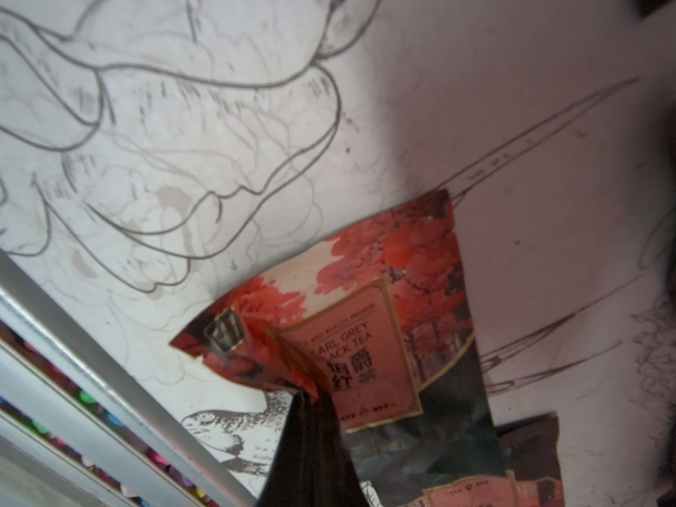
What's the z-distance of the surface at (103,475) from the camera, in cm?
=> 12.4
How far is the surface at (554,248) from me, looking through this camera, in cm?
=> 8.5
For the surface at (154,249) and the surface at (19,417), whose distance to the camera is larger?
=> surface at (19,417)
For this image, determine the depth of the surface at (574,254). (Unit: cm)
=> 8.6
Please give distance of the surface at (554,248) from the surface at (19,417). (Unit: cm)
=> 19.6
